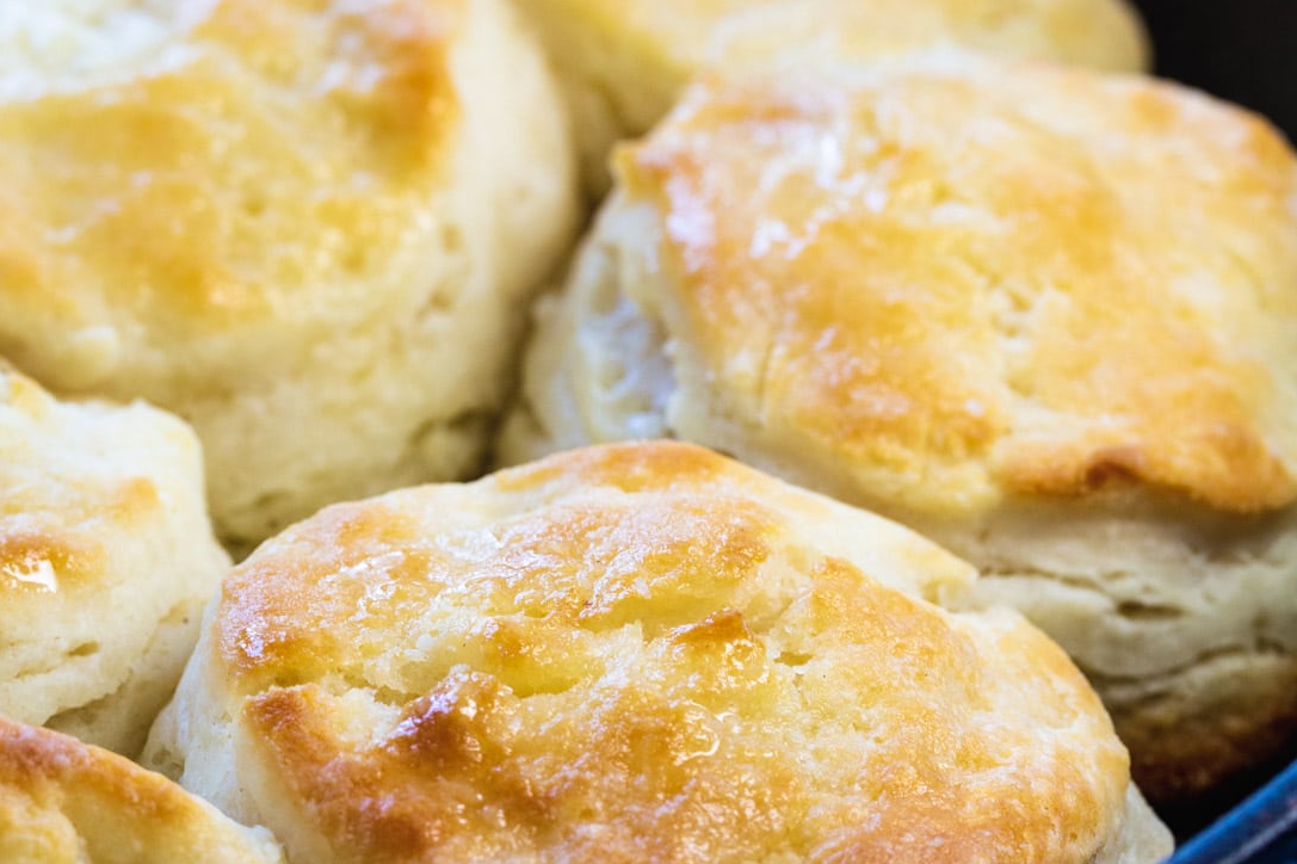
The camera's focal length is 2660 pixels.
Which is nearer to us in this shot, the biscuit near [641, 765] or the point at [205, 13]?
biscuit near [641, 765]
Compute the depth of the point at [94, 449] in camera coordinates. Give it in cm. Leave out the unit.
22.1
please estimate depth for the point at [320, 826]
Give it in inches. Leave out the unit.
7.4
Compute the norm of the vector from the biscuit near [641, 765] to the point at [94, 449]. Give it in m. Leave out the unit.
0.060
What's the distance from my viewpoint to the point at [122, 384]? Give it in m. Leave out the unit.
0.237
